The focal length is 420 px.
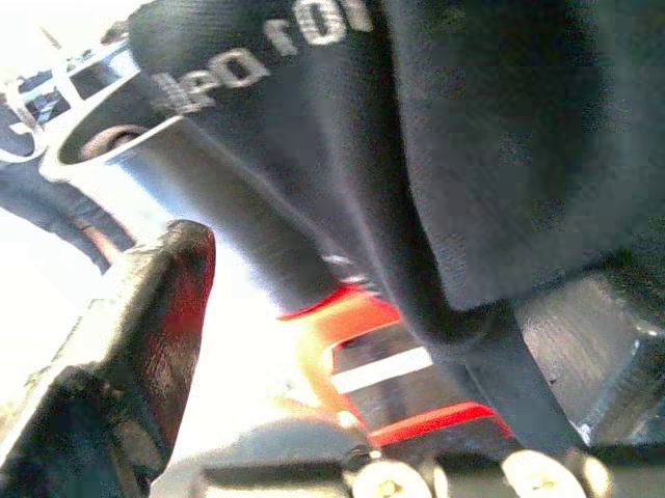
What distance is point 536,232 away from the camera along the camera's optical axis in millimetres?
66

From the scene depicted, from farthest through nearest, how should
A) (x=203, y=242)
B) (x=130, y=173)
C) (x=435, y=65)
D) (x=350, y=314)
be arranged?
(x=350, y=314)
(x=130, y=173)
(x=203, y=242)
(x=435, y=65)

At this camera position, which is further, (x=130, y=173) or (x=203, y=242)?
(x=130, y=173)

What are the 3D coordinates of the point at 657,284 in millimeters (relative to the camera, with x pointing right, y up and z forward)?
(47, -6, 61)

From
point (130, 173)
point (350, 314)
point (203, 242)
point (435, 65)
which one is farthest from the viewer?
point (350, 314)

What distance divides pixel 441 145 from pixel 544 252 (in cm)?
2.5

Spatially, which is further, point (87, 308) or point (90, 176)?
point (90, 176)

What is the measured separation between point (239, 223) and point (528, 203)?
33.7cm

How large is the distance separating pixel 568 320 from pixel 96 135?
47.7cm

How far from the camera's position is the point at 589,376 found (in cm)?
6.8

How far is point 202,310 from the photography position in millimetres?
79

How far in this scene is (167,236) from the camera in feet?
0.25

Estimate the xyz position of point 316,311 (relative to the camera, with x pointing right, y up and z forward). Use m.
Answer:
(-0.018, -0.071, 0.443)

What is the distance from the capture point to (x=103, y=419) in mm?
55

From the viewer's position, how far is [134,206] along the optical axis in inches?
14.26

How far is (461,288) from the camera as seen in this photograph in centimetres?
7.5

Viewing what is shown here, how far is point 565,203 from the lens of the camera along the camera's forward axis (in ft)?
0.21

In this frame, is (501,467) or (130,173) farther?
(130,173)

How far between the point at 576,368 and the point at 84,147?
1.527 feet

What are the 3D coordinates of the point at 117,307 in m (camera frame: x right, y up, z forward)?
(-0.032, -0.009, 0.061)

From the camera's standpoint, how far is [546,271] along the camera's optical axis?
69mm

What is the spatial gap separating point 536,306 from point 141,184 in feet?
1.10

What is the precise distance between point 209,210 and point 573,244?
336mm
